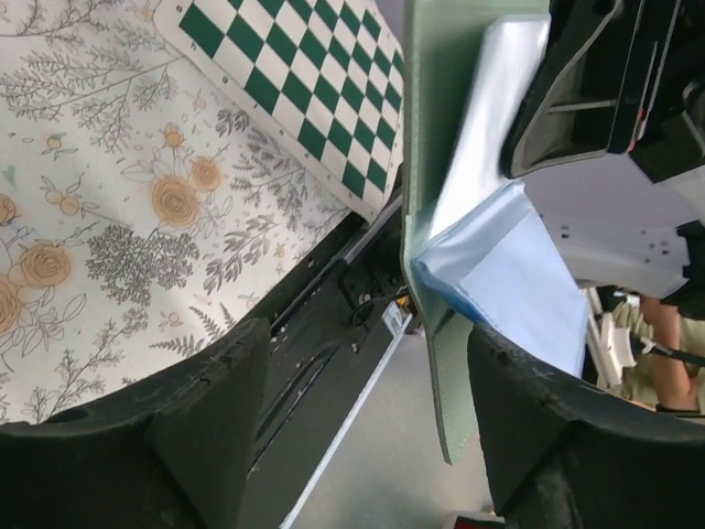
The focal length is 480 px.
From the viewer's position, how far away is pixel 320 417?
1.462 feet

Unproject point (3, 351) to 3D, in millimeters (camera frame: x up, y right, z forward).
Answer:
(-49, -196, 272)

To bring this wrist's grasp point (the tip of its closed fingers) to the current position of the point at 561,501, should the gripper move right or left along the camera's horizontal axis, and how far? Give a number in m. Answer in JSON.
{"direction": "right", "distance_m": 0.029}

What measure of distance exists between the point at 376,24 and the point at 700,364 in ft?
4.22

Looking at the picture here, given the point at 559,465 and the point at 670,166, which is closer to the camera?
the point at 559,465

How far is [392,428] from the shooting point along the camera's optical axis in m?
0.53

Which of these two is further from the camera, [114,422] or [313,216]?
[313,216]

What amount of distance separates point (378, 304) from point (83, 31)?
0.37 metres

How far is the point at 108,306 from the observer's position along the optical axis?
12.61 inches

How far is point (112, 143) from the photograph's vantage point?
0.34 meters

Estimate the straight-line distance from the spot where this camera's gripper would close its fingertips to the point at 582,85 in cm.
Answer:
15.8

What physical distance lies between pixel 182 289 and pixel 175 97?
0.522 ft

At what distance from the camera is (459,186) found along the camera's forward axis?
161mm

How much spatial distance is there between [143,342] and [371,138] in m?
0.39

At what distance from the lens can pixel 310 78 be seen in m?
0.54

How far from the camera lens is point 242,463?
4.75 inches

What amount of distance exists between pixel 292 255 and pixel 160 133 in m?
0.16

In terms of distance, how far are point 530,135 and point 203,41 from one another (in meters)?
0.35

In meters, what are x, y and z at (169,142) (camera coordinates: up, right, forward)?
(0.097, -0.145, 0.382)

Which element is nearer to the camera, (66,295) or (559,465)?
(559,465)

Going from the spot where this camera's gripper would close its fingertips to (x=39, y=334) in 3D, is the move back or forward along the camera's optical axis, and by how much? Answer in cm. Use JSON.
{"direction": "forward", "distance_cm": 13.7}

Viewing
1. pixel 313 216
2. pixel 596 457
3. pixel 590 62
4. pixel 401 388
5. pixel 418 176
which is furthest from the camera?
pixel 401 388

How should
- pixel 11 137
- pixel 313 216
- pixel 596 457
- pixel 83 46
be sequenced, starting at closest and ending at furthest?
pixel 596 457, pixel 11 137, pixel 83 46, pixel 313 216

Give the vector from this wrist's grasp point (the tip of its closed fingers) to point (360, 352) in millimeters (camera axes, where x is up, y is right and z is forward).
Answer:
(-74, 5, 362)

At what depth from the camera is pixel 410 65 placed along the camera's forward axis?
0.12m

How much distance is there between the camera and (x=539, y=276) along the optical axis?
19.4cm

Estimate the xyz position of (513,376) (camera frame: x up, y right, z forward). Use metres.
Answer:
(-0.024, 0.034, 0.098)
